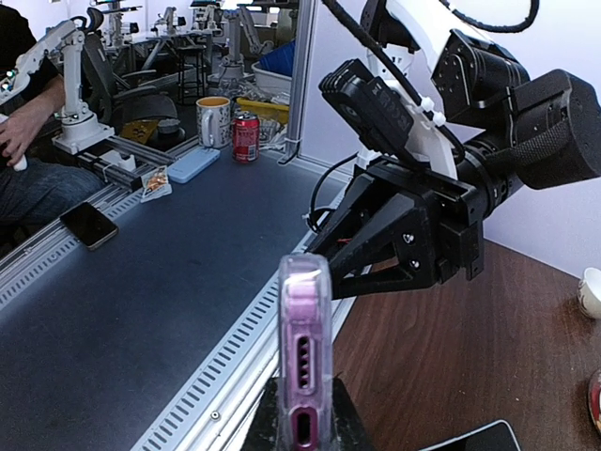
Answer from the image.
**Question:** i need the depth for the cased phone near (302, 320)
Give it in cm.
**Answer:** ~5.9 centimeters.

**Question:** the depth at the surface at (181, 46)? Give it in cm.
**Answer:** ~325.0 centimeters.

**Question:** How far is the surface at (123, 13) from me, looking through this camera? Give it in cm.
**Answer:** ~233.8 centimeters.

**Question:** Which of the surface at (516, 178) and the surface at (518, 299) is at the greater distance from the camera?
**Answer:** The surface at (518, 299).

**Question:** What's the distance to the surface at (137, 46) from the camera position? Give it in cm.
**Answer:** ~280.3 centimeters.

